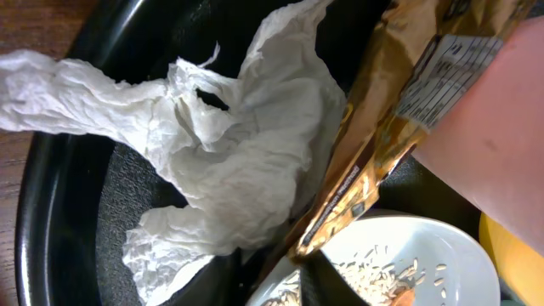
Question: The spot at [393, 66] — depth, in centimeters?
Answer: About 8.0 cm

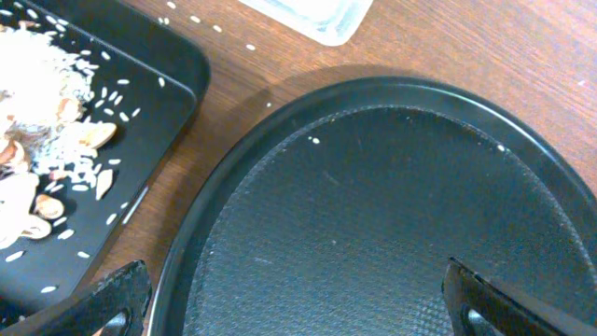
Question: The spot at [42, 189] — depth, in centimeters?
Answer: About 17.1 cm

